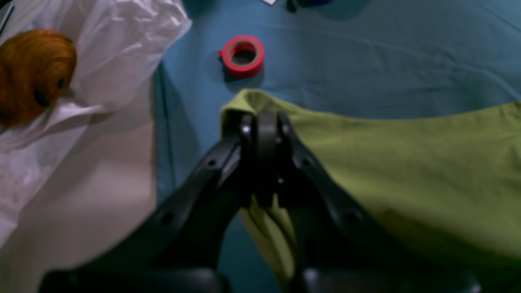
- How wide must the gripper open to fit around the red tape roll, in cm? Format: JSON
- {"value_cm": 4.8}
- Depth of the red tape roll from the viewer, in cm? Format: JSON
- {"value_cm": 25.8}
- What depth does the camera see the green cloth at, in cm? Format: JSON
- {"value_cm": 19.4}
